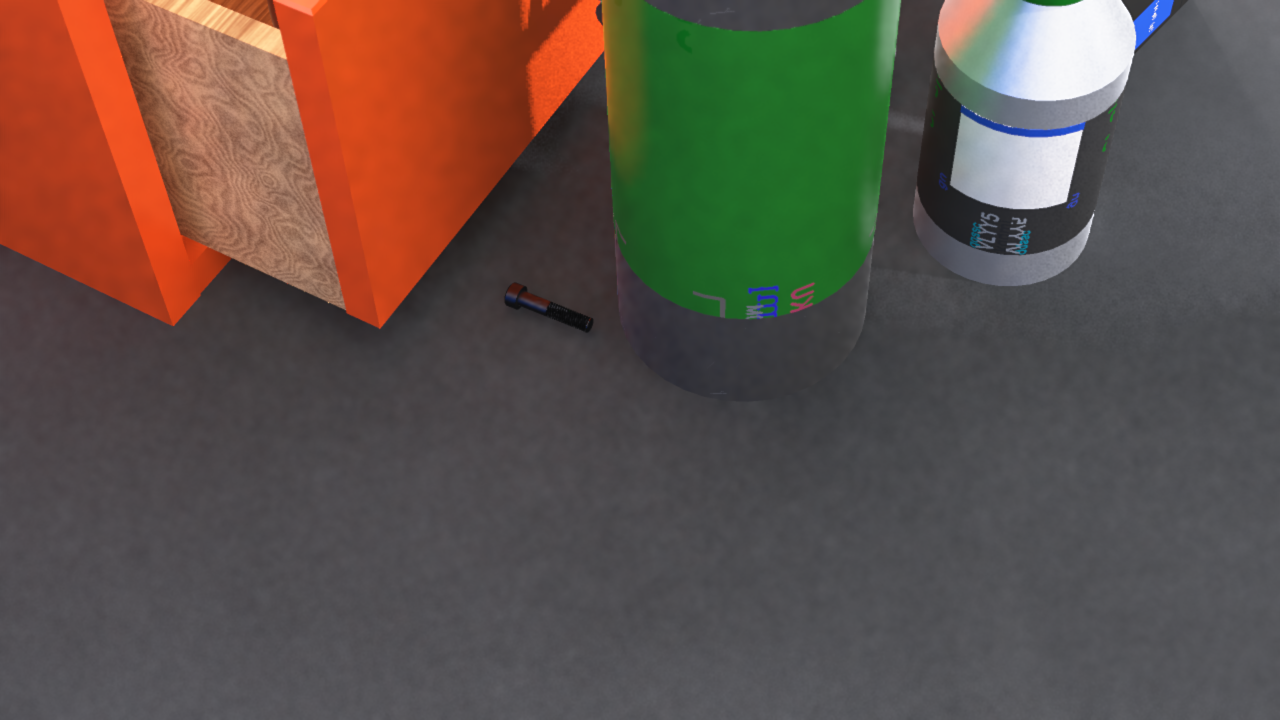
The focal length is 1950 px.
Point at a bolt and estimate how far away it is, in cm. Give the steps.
Position in the image: (545, 307)
Edges: (506, 292), (591, 326)
Span in pixels = sqrt((591 - 506)**2 + (326 - 292)**2) = 92 px
Physical span ~ 2.9 cm
Depth = focal length * physical span / span in pixels = 1950 * 2.9 / 92 = 61.5 cm
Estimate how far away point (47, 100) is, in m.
0.53
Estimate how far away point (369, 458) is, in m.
0.57
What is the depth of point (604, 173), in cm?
63.2
